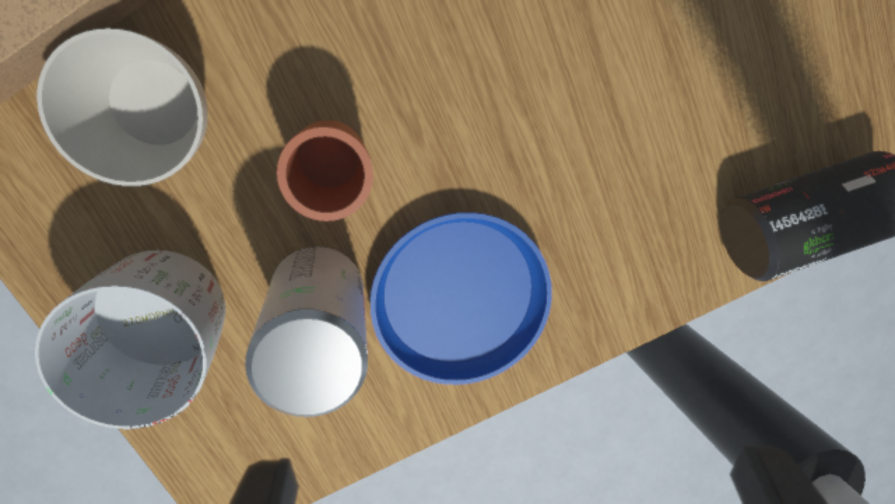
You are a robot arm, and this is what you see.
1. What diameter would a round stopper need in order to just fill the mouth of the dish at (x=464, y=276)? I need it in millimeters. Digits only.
128
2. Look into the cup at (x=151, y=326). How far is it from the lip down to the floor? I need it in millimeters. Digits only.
72
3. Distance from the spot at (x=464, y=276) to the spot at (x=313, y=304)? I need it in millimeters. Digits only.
151
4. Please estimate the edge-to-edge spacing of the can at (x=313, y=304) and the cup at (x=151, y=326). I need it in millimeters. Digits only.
30
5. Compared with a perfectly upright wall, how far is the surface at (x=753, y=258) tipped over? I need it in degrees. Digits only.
0
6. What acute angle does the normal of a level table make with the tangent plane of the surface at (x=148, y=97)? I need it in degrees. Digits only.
90
